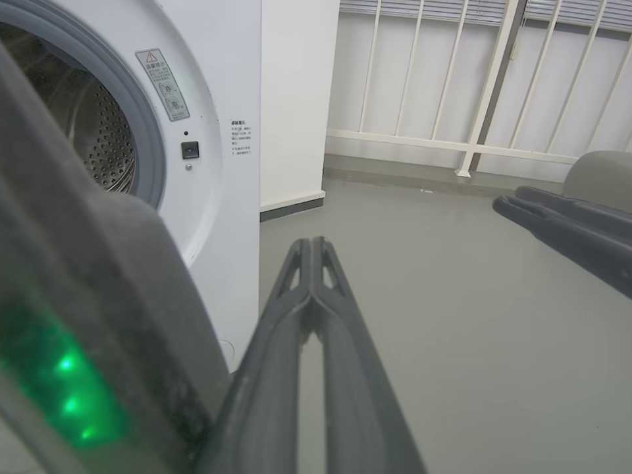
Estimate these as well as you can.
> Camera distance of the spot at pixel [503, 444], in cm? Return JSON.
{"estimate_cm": 58.9}
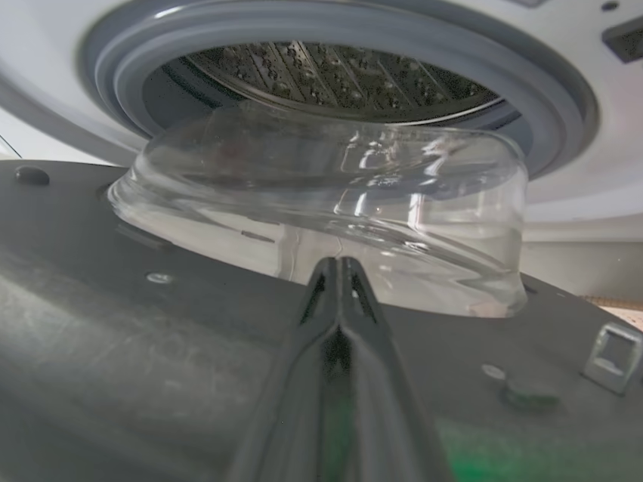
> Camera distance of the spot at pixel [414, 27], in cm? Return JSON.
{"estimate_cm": 14.4}
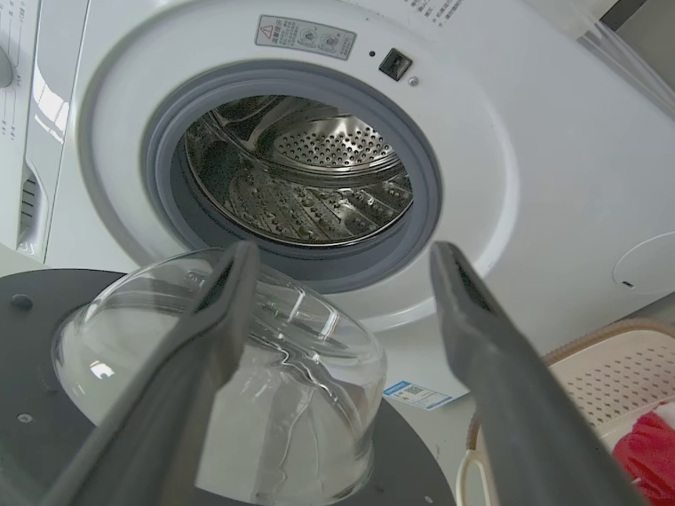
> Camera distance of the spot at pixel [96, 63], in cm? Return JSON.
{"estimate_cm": 37.7}
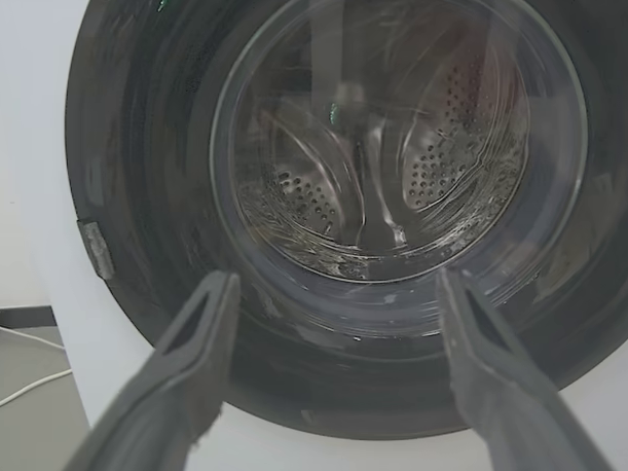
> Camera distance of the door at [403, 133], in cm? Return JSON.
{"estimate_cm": 43.6}
